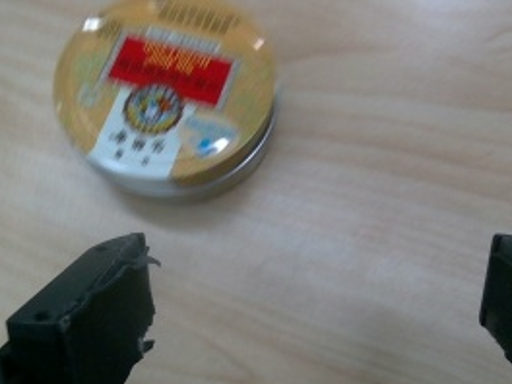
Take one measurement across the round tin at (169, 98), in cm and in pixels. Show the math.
True span ≈ 6.8 cm
Opposite edges: (55, 98), (274, 98)
Apparent span = 274 - 55 = 219 px
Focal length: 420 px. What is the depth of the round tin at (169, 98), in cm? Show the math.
Depth = focal length · true span / apparent span = 420 · 6.8 / 219 = 13.0 cm
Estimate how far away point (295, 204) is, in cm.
14.6
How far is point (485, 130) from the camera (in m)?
0.16
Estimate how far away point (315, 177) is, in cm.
14.9
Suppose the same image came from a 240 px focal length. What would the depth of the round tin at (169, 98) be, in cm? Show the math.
Depth = focal length · true span / apparent span = 240 · 6.8 / 219 = 7.5 cm
